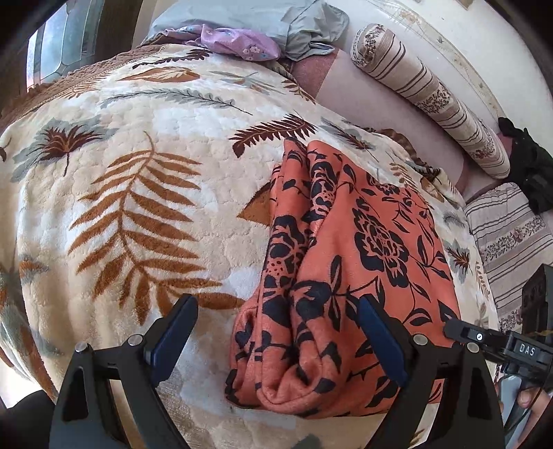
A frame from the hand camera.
When you look at this picture and think about how far things are from the camera, which would you say is nearer, the spot at 422,106 or the spot at 164,274?
Answer:
the spot at 164,274
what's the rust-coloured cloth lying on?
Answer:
a pale cover printed with leaves
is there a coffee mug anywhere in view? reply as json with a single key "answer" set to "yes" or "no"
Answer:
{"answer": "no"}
is the striped bolster at pixel 425,93 nearer to camera compared to the leaf-patterned blanket at pixel 138,165
True or false?
Answer:
false
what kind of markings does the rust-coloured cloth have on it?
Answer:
it has dark, thin squiggly lines and streaks all over it.
Compare the spot at 361,328 with the spot at 361,287: which one is closer to the camera?
Answer:
the spot at 361,328
